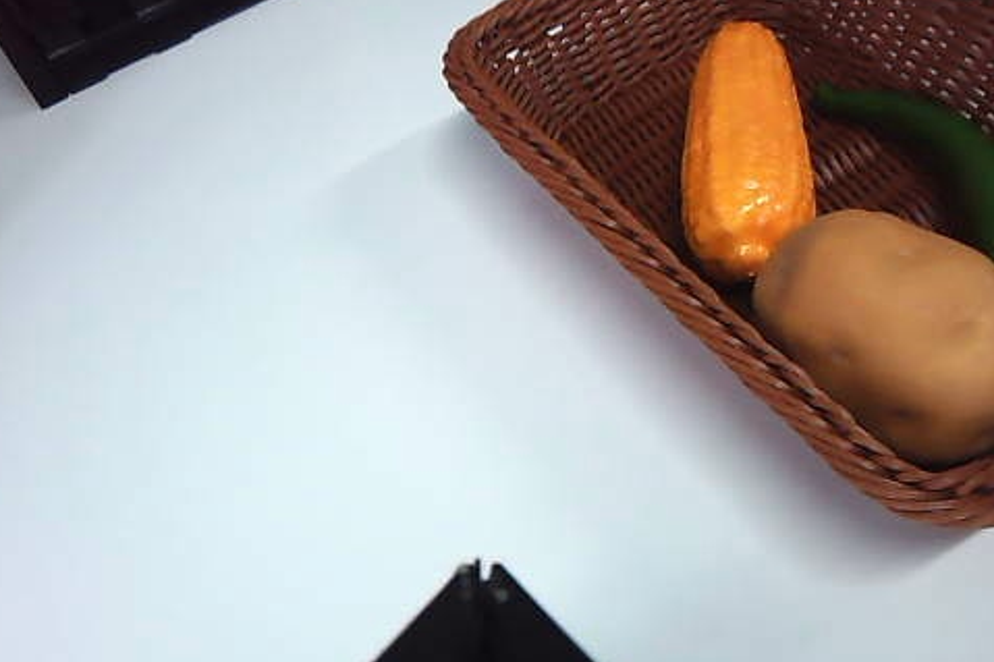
Which is farther away in this picture, the brown wicker basket or the orange corn?
The brown wicker basket is farther.
Would the orange corn go between two walls 80 millimeters apart? (yes/no)
Yes
What's the camera depth reading for the dark green cucumber?
The depth is 355 millimeters.
I'd like the distance from the camera to the tan potato.
I'd say 286 millimeters.
